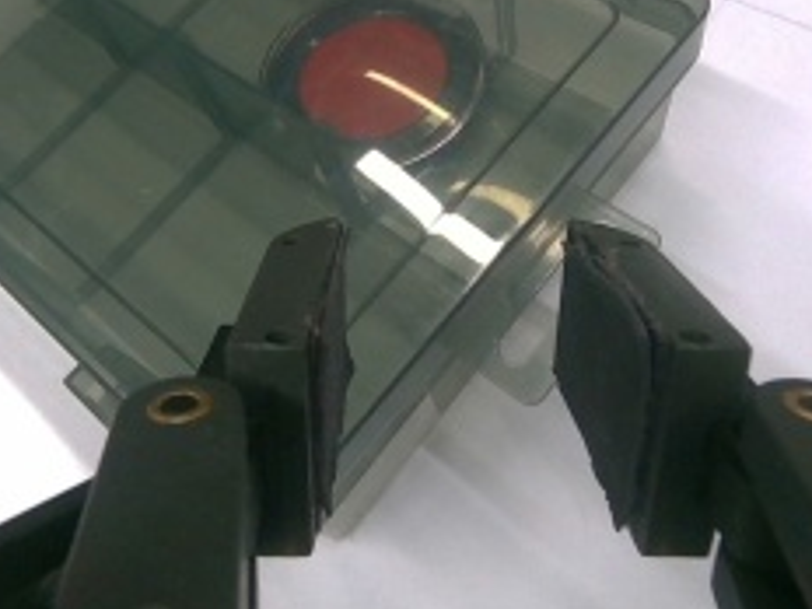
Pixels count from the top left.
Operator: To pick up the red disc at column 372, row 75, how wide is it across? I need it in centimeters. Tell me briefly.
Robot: The width of the red disc at column 372, row 75 is 4.0 centimeters.
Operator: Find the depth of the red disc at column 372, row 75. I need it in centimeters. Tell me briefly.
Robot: Measured from the camera, the red disc at column 372, row 75 is 20.1 centimeters away.
